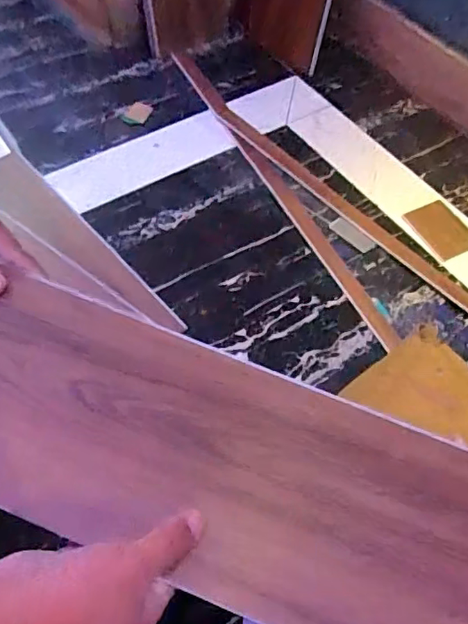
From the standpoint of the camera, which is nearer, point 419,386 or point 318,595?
point 318,595

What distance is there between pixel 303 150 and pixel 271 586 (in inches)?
33.02

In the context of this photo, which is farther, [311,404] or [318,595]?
[311,404]

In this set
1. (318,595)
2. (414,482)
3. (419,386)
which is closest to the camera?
(318,595)

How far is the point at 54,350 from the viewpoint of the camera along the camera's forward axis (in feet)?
1.511

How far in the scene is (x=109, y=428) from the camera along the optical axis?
1.397 ft

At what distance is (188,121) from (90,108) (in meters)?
0.193

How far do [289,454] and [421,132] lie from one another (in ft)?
2.821

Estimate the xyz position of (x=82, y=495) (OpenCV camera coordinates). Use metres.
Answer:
(-0.105, 0.128, 0.388)

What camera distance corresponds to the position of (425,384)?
0.503 metres

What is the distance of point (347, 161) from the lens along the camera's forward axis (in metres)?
1.020

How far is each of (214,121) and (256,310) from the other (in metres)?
0.431

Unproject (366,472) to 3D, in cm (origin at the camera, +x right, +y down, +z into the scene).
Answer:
(10.3, 12.4, 42.8)

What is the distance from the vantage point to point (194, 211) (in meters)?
0.948

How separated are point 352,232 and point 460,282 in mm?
191

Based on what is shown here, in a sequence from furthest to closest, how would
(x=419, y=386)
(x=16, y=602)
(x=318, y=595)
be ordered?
(x=419, y=386)
(x=318, y=595)
(x=16, y=602)

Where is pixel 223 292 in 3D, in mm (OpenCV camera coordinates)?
(-16, -30, 862)

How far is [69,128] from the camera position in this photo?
42.72 inches

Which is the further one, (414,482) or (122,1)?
(122,1)

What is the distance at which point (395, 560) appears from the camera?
38.7 centimetres

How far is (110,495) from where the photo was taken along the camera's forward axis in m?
0.390

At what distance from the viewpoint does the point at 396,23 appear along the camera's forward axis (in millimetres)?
1063

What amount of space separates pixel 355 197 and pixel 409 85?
30.4 cm
